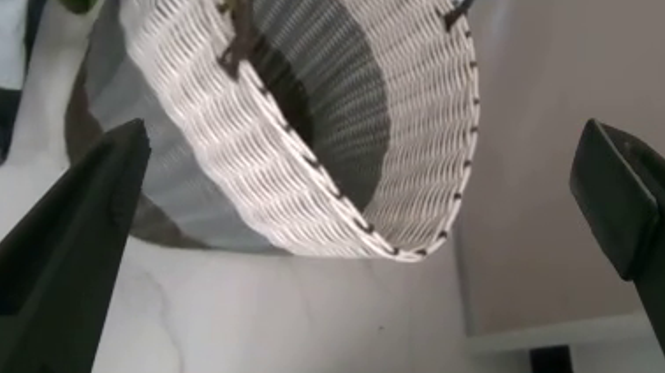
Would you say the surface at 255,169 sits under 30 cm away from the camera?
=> no
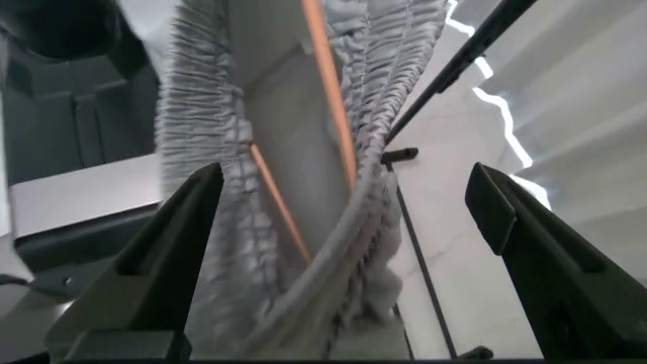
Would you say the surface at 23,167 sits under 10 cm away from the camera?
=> no
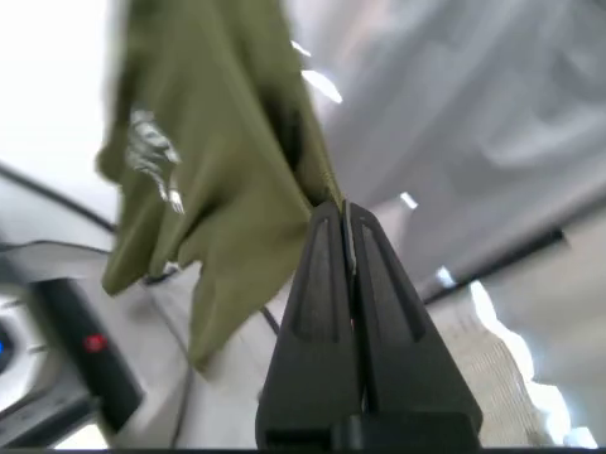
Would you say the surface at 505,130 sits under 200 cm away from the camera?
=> yes
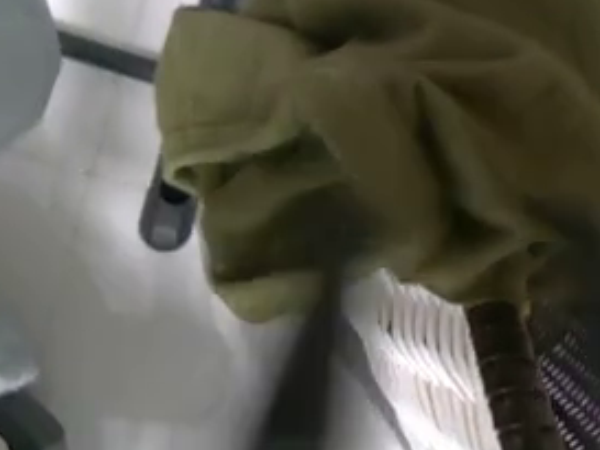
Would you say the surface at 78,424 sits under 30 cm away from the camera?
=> no
